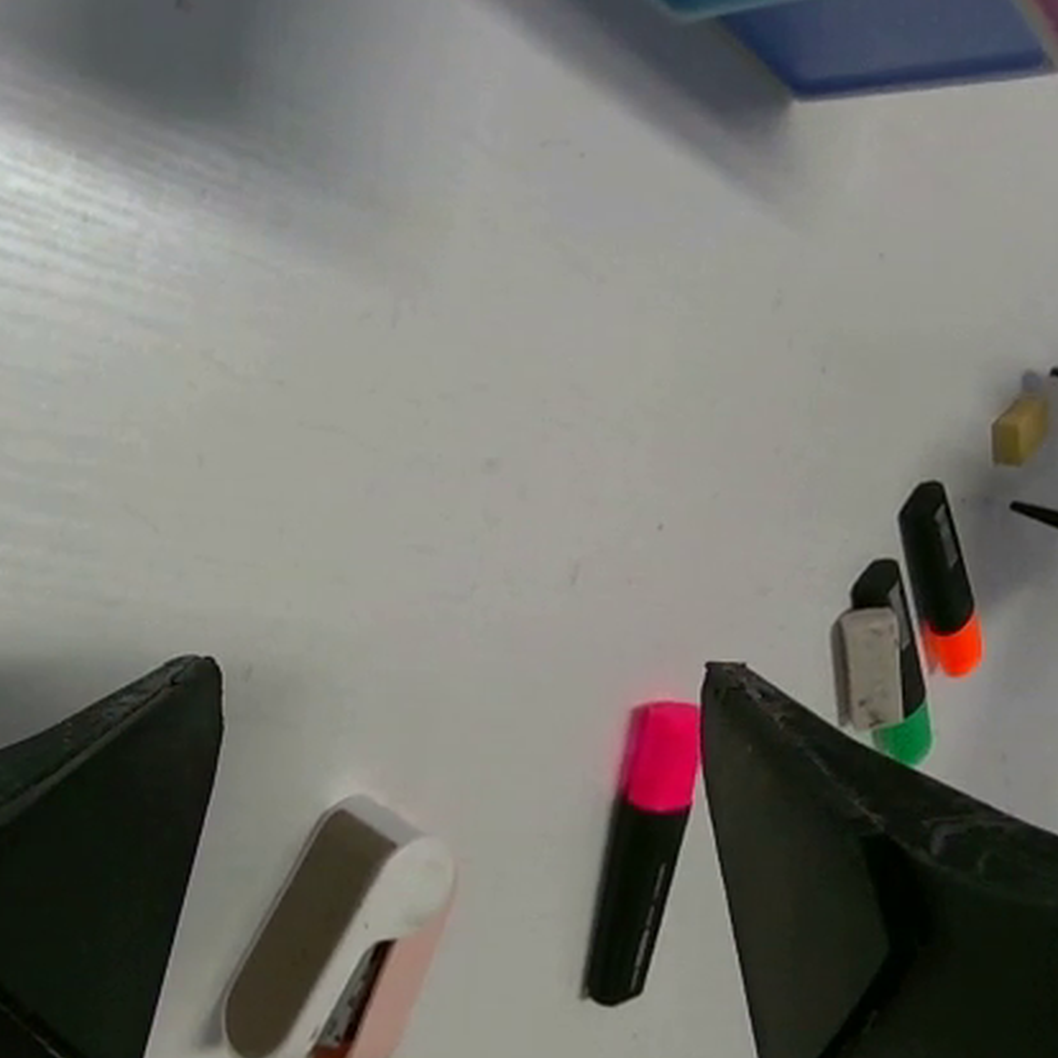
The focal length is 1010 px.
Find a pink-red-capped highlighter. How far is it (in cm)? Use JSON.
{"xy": [640, 847], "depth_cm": 32.9}
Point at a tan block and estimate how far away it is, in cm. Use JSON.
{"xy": [1020, 430], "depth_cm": 47.3}
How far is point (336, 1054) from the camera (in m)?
0.244
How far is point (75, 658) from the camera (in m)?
0.199
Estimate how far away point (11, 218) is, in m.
0.175
